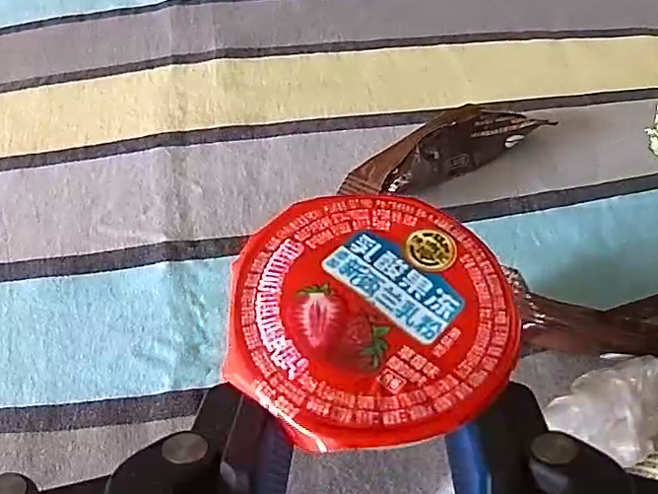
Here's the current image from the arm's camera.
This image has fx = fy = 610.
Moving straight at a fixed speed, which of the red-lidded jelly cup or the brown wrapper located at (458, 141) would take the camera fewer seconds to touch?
the red-lidded jelly cup

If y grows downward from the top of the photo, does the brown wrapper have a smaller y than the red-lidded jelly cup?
yes

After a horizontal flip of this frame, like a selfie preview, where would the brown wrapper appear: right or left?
left

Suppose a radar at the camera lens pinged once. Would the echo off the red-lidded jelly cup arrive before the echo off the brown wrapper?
yes

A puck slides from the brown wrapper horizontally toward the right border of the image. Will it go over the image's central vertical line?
no

